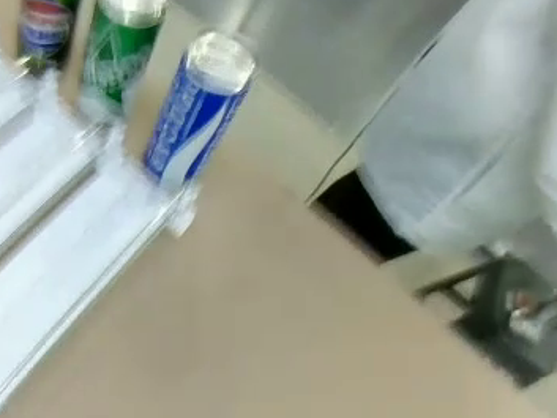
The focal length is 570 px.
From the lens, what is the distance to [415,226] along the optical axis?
834 millimetres

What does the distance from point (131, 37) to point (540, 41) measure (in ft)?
1.478

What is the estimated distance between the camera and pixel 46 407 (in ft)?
1.150

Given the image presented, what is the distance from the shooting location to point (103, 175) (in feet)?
1.451

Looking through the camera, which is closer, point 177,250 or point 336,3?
point 177,250

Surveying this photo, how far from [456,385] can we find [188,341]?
257mm

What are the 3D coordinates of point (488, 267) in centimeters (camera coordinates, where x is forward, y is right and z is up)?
(135.4, 51.9, -13.5)

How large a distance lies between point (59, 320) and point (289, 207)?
225 millimetres

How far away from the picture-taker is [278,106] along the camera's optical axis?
179.6 cm

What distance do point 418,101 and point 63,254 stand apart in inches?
21.14

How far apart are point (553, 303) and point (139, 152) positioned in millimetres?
1093

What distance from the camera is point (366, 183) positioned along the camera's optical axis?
0.896 meters

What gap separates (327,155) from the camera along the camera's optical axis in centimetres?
179.3

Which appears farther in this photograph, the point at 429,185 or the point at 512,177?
the point at 429,185

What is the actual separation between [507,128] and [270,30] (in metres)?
1.424

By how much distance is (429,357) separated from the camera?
50.2 cm

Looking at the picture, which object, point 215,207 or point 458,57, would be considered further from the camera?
point 458,57

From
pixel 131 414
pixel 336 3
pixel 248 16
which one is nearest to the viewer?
pixel 131 414

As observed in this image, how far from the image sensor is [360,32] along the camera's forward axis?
2179 mm

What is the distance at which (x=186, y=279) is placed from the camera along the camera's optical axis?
0.439 metres

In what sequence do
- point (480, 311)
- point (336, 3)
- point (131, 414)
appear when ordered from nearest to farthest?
point (131, 414) → point (480, 311) → point (336, 3)

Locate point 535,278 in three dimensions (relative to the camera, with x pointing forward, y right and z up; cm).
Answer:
(130.3, 62.9, -15.7)

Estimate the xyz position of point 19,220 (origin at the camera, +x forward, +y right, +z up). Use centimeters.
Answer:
(39.7, -19.1, -0.5)
